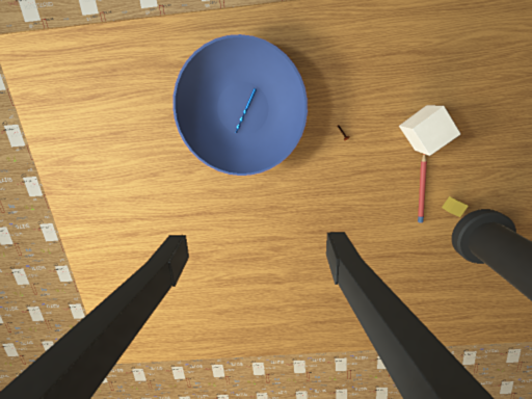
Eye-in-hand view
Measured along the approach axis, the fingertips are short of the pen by 12 inches.
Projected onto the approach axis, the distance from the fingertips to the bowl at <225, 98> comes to 13 inches.
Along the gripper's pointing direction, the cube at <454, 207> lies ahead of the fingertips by 12 inches.
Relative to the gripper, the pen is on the right.
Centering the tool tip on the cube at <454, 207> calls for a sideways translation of 11 inches to the right.
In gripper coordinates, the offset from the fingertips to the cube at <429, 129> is 8 inches to the right, 1 inch up and 11 inches forward.
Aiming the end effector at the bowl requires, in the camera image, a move up.
